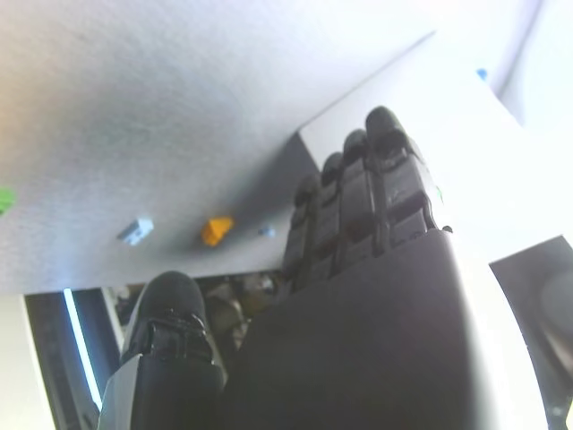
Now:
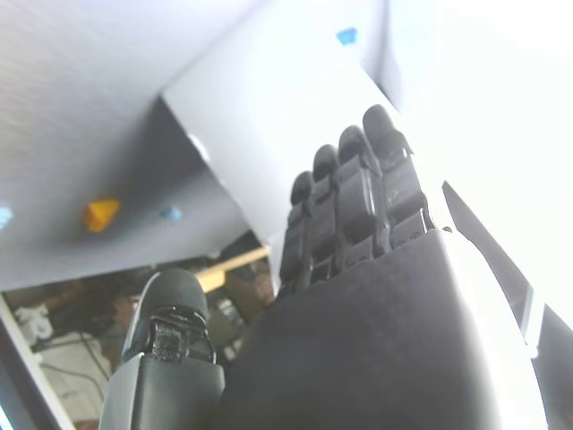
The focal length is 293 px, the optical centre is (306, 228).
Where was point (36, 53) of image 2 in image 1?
[215, 95]
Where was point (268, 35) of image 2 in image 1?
[416, 80]
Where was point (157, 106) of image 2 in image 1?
[292, 140]
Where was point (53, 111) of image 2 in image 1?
[211, 144]
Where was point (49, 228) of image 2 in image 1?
[173, 238]
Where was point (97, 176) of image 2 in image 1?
[224, 198]
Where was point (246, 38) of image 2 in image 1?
[393, 82]
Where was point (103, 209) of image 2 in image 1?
[219, 225]
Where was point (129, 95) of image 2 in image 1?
[273, 131]
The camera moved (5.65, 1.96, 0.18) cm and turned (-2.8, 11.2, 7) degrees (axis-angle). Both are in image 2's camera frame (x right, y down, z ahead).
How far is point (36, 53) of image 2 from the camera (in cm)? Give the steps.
Match in image 1: (215, 95)
Lens distortion: too large to triangulate
Depth by eye ≈ 17.2 cm
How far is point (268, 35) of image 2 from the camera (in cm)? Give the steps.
Match in image 1: (416, 80)
Lens distortion: small
Without the rotation = (416, 80) rotated by (2.8, -11.2, -7) degrees = (338, 60)
Disparity in x = 338 − 268 = 70 px
Pixels from centre = 338 − 306 = 32 px
Depth = (focal length × move right − pixels from centre × move ahead) / disparity = (293 × 5.65 − 32 × 0.18) / 70 = (1655.45 − 5.76) / 70 = 1649.69 / 70 = 23.6 cm
